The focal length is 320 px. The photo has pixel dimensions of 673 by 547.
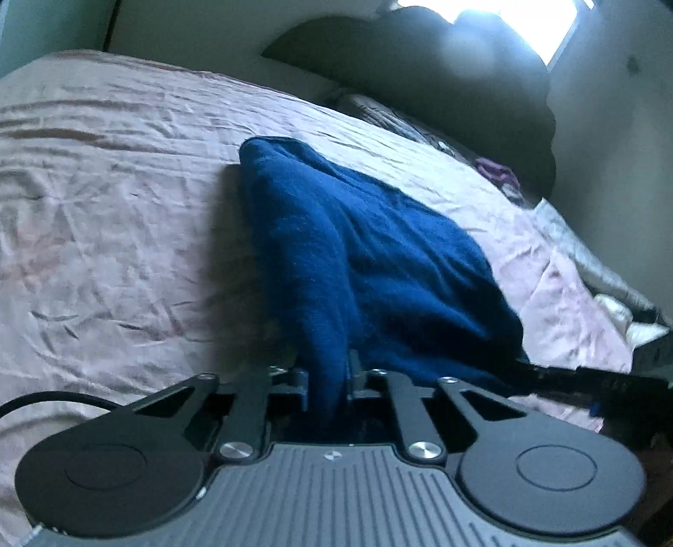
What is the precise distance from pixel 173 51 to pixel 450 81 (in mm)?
1370

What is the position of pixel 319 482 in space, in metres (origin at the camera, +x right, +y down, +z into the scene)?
(-0.003, 0.040, 0.051)

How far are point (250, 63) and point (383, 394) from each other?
1538mm

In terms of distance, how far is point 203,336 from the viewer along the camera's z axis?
0.506 ft

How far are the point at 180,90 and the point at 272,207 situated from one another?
38.9 centimetres

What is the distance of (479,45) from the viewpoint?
123.8cm

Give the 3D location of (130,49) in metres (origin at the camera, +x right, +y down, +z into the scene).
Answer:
(-0.934, -1.041, 0.963)

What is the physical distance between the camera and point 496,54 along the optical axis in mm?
1274

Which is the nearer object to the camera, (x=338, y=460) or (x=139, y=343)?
(x=338, y=460)

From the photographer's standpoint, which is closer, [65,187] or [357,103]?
[65,187]

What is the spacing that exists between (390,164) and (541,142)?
187.2 cm

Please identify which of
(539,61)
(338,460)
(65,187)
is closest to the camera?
(338,460)

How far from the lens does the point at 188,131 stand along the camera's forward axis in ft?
1.021

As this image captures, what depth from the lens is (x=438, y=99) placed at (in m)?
1.454

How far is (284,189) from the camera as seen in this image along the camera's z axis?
0.193 metres

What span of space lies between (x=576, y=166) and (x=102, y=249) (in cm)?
276.2

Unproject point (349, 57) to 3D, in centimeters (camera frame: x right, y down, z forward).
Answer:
(6.4, -101.3, 125.0)

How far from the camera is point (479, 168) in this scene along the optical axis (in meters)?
1.286

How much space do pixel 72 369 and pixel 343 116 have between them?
0.707 meters

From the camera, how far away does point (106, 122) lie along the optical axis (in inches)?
9.83

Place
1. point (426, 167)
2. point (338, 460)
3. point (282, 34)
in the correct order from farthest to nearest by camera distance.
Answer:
point (282, 34) → point (426, 167) → point (338, 460)

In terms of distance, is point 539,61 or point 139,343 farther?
point 539,61

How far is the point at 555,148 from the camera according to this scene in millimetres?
1782
